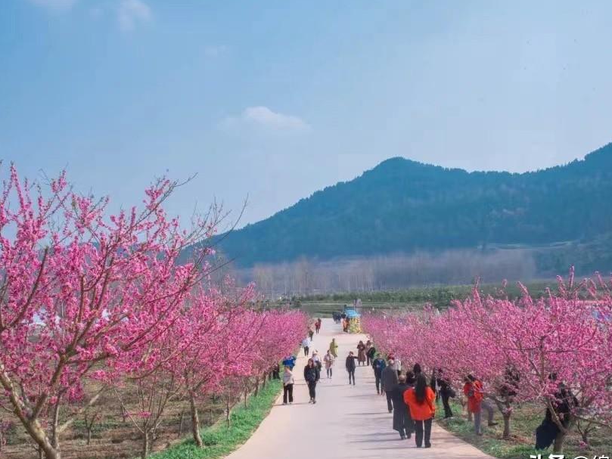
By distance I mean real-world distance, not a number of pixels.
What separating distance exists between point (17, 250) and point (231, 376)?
11.1m

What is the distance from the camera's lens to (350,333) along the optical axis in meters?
59.3

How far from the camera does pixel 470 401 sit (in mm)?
13399

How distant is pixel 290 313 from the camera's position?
45472 millimetres

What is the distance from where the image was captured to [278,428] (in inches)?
617

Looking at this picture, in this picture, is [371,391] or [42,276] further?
[371,391]

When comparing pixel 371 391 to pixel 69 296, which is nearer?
pixel 69 296

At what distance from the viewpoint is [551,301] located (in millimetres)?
12712

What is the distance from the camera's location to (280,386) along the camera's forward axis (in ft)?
94.5

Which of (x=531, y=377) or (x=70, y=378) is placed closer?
(x=70, y=378)

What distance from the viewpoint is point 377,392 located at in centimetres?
2256

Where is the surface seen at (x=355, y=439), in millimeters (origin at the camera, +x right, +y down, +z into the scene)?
(954, 4021, 13216)

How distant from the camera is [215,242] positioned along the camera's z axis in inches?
345

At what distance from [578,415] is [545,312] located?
3.59 meters

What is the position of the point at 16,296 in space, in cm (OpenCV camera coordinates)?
(-295, 68, 704)

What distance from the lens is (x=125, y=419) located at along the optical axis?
74.3 ft

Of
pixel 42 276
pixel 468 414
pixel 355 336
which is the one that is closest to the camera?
pixel 42 276

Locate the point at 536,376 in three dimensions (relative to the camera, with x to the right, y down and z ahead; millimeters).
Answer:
(3579, 2277, 10739)

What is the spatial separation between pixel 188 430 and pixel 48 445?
1328 cm

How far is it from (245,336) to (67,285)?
914cm

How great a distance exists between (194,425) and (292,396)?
8.77 meters

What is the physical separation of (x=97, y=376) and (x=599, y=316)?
9.90 meters

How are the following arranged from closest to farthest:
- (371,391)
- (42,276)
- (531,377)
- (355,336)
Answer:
1. (42,276)
2. (531,377)
3. (371,391)
4. (355,336)
